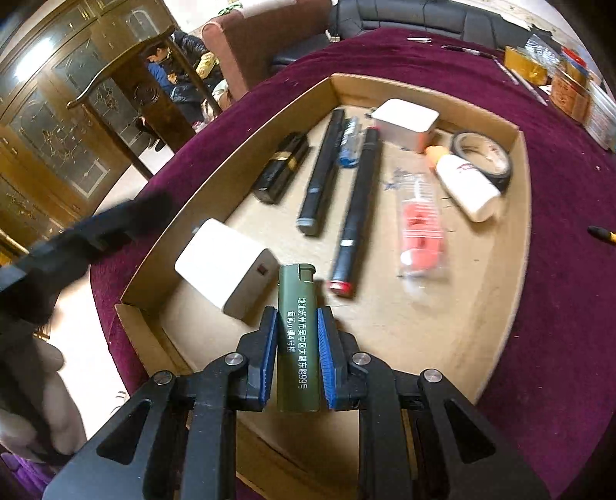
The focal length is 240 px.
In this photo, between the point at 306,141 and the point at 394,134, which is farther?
the point at 306,141

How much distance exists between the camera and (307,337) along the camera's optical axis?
0.11m

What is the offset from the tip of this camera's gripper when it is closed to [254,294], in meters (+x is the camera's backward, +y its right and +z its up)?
(-0.013, -0.026, 0.011)

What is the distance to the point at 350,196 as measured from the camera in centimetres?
15.2

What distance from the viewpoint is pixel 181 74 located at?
4.179ft

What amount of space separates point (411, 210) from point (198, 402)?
146 millimetres

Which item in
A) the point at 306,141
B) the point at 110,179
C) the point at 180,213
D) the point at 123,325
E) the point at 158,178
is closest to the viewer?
the point at 123,325

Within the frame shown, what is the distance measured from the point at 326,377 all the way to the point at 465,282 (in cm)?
10.4

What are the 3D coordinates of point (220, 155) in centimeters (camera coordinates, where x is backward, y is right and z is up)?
(-23.8, -8.3, 10.7)

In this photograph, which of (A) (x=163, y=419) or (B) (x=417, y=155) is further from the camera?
(B) (x=417, y=155)

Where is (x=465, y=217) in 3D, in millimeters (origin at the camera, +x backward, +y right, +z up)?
(-133, 118, 24)

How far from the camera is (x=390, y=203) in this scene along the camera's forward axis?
0.15 m

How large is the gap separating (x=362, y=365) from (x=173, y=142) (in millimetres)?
887

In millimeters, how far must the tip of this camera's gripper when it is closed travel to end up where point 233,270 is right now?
44

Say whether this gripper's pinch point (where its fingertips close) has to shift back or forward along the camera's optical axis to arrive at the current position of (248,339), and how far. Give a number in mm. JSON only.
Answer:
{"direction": "back", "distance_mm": 39}

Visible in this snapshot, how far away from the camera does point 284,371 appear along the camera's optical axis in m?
0.10

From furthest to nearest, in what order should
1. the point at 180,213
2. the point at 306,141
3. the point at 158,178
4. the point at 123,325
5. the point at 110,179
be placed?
the point at 110,179 → the point at 158,178 → the point at 306,141 → the point at 180,213 → the point at 123,325

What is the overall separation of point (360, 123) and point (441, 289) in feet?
0.56

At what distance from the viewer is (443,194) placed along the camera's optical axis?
14.5 centimetres

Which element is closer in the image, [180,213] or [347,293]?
[347,293]

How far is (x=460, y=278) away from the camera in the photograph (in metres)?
0.12

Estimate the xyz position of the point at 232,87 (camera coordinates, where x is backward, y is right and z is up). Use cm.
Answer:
(-110.5, -36.6, 95.8)

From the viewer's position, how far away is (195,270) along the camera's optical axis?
0.14m

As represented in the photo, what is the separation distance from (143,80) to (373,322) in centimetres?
89.6

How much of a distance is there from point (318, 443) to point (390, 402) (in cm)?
8.0

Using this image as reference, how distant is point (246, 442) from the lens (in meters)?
0.10

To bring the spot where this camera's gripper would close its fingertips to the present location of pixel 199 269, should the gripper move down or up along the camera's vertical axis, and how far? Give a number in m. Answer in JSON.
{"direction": "up", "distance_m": 0.025}
